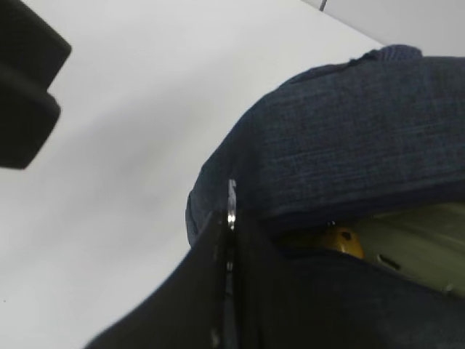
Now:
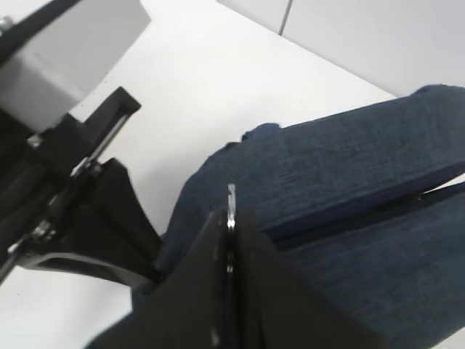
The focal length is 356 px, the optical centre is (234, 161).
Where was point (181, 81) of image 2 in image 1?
[214, 51]
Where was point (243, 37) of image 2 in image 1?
[280, 9]
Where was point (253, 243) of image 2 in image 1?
on the gripper
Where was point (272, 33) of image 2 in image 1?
[314, 9]
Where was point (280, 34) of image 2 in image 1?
[321, 10]
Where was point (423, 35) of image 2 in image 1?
out of view
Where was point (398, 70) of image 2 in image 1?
[450, 49]
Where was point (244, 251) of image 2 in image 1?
on the gripper
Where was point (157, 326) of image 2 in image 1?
on the gripper
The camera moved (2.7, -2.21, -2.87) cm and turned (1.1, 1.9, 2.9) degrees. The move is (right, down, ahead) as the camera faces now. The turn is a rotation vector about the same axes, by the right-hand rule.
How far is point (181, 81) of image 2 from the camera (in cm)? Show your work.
Same point in image 1: (214, 51)
Lens distortion: small
Corrected for the turn = (214, 51) rotated by (-1.1, -1.9, -2.9) degrees = (197, 60)
Parallax in y = 60 - 81 = -21 px
Pixels from centre = 60 - 161 = -101 px
Depth = (focal length * move down - pixels from centre * move ahead) / parallax = (356 * (-2.21) - (-101) * (-2.87)) / (-21) = (-786.76 - 289.87) / (-21) = -1076.63 / (-21) = 51.3 cm
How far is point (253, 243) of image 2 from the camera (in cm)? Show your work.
Same point in image 1: it moves with the camera, so can't triangulate
Depth by eye ~ 9.4 cm
